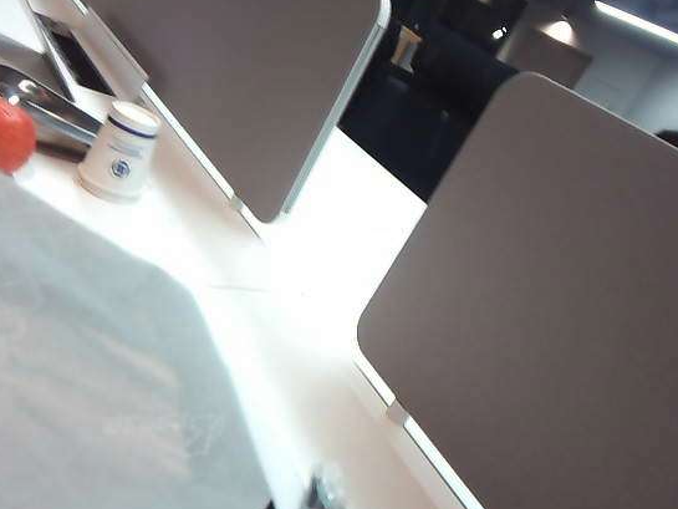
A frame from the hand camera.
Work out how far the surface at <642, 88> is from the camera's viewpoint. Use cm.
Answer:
That's 364.5 cm.
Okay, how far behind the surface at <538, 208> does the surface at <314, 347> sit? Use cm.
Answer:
The surface at <314, 347> sits 13.9 cm further back.
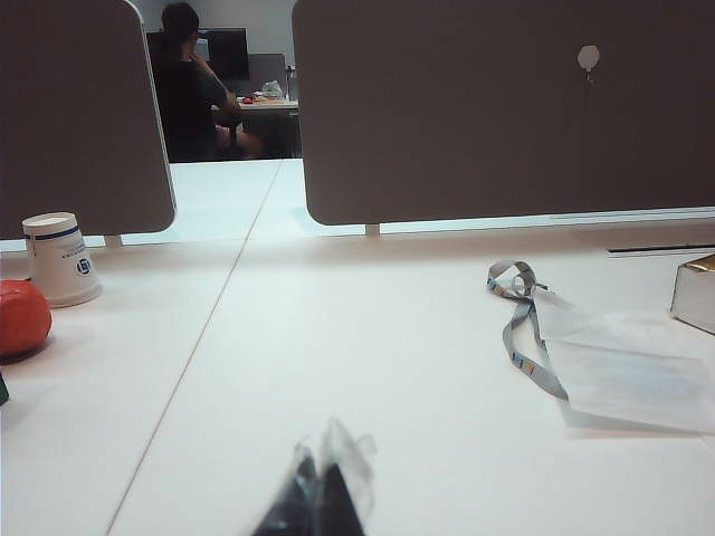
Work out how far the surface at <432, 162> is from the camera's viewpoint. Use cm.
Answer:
That's 75.2 cm.
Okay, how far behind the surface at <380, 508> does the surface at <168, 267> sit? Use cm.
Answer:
The surface at <168, 267> sits 38.1 cm further back.
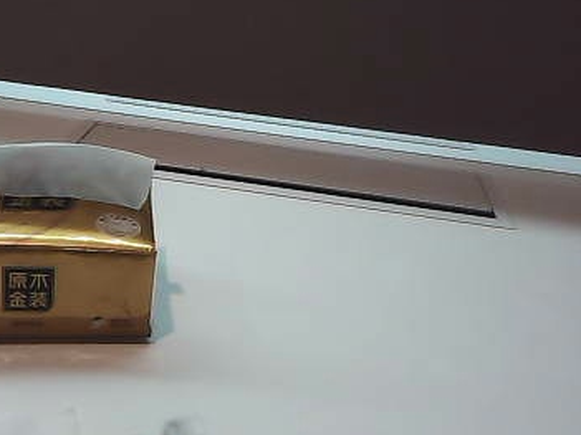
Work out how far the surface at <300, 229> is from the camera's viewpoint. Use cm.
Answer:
That's 57.5 cm.
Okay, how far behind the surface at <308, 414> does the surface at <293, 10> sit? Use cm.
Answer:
The surface at <293, 10> sits 30.5 cm further back.
